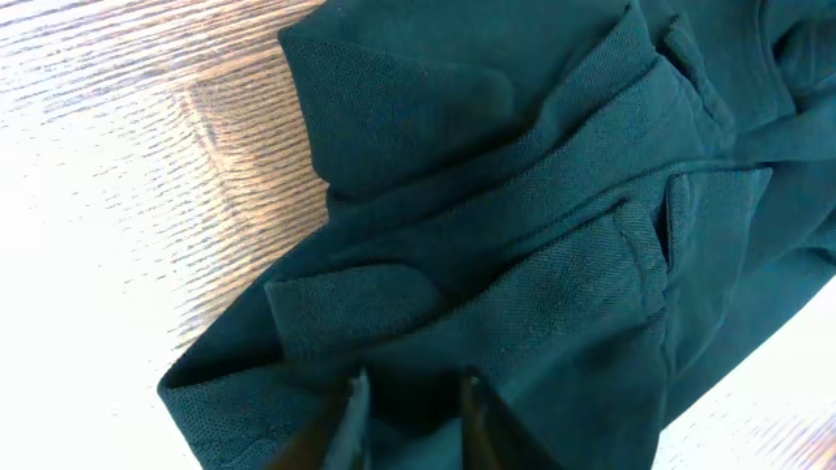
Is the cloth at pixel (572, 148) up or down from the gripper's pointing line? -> up
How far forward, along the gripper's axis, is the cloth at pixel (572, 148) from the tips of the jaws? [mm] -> 47 mm
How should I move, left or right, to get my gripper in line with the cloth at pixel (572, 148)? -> right
